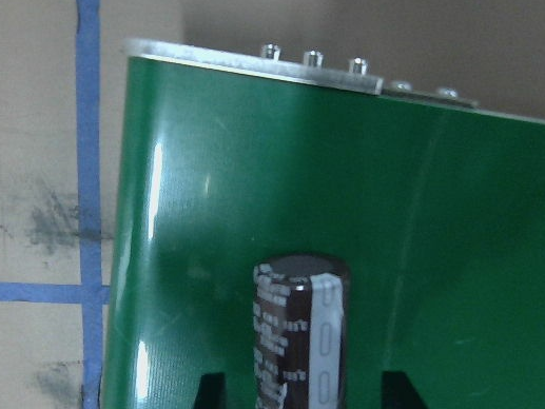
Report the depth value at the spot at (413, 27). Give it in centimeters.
22.0 cm, roughly.
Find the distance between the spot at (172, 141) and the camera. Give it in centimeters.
Around 15.6 cm.
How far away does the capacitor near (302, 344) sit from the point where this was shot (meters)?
The depth is 0.156 m.
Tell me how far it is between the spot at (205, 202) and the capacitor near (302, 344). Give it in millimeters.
56 mm or so.
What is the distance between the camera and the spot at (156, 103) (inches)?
The camera is 6.0 in from the spot at (156, 103).
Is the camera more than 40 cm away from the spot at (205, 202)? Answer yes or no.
No
